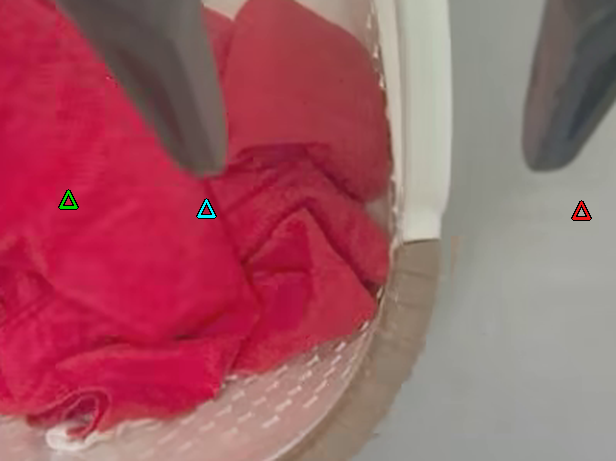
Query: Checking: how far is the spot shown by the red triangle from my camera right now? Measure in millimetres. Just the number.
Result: 310
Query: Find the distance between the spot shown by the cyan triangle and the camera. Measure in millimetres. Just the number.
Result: 296
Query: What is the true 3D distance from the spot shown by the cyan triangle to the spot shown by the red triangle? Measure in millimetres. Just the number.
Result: 154
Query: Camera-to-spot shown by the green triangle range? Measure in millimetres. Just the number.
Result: 289
